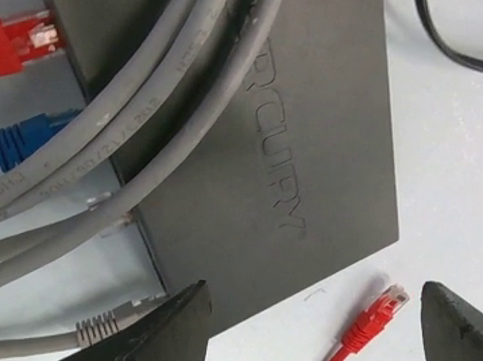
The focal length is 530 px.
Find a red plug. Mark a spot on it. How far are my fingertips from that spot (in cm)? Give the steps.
Where the fingertips would meet: pixel (312, 294), depth ≈ 14.9 cm
Red plug: pixel (373, 321), depth ≈ 27.9 cm
Ahead = object depth - fingertip depth = 27.9 - 14.9 = 13.0 cm
Right of the fingertips ≈ 3.1 cm
Down from the fingertips ≈ 3.0 cm
Straight-line distance = sqrt(ahead^2 + right^2 + down^2) = sqrt(13.0^2 + 3.1^2 + 3.0^2) = 13.7 cm
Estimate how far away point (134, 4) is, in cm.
14.1
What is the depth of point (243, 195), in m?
0.186
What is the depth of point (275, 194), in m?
0.193
